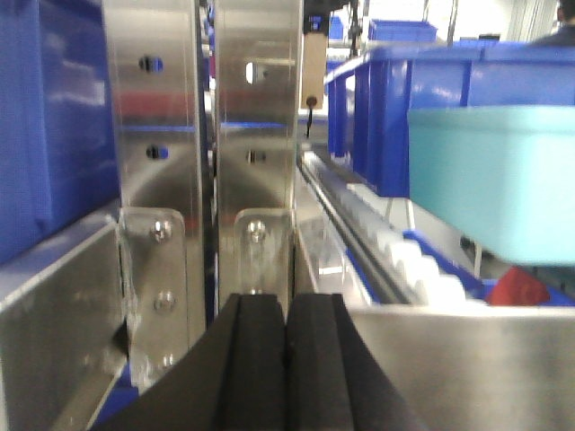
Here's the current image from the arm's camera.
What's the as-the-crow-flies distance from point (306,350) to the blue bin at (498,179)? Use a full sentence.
The direct distance between point (306,350) and the blue bin at (498,179) works out to 0.289m.
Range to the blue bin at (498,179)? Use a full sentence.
The distance from the camera to the blue bin at (498,179) is 0.326m.
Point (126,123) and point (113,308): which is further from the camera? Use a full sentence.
Seen from the camera, of point (126,123) and point (113,308) the further one is point (113,308).
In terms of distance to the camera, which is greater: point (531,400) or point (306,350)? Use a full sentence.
From the camera's viewpoint, the farther of point (531,400) and point (306,350) is point (531,400).
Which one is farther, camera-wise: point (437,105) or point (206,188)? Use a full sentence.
From the camera's viewpoint, the farther of point (437,105) and point (206,188) is point (437,105).
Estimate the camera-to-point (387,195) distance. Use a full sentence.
Relative to the camera, point (387,195) sits at a depth of 0.544m.
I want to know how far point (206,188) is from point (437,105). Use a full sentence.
Measured in 3D, the distance from point (206,188) to point (437,105) is 0.333m.
